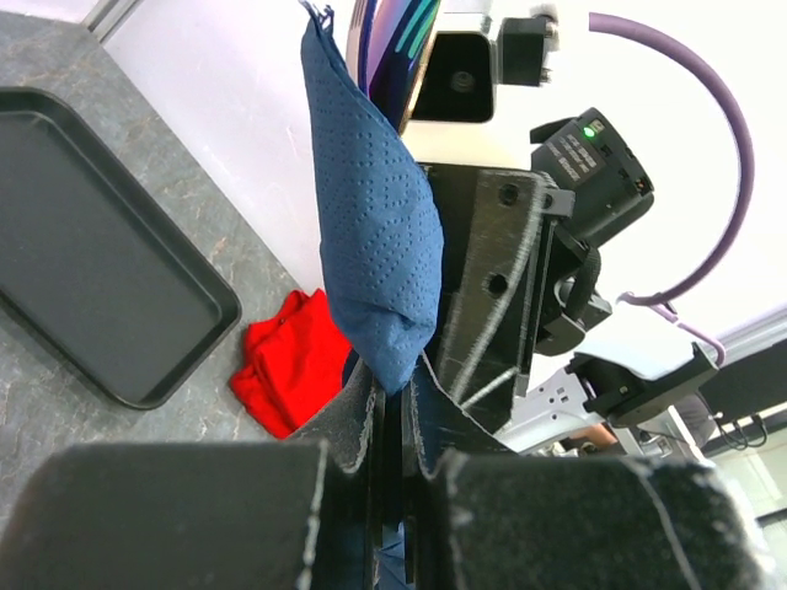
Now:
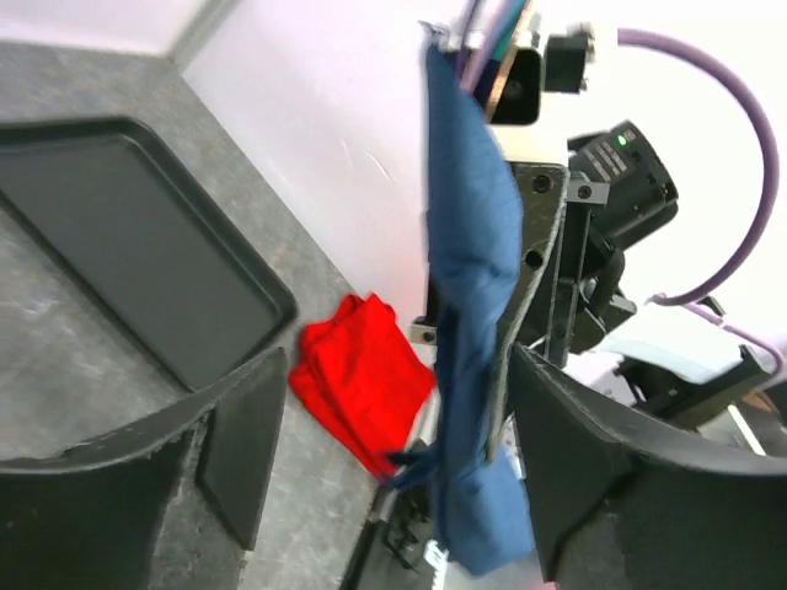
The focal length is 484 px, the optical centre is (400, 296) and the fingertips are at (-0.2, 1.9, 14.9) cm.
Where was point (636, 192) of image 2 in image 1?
[608, 188]
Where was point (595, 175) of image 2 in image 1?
[561, 173]
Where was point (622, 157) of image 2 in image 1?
[590, 152]
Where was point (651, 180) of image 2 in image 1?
[623, 175]
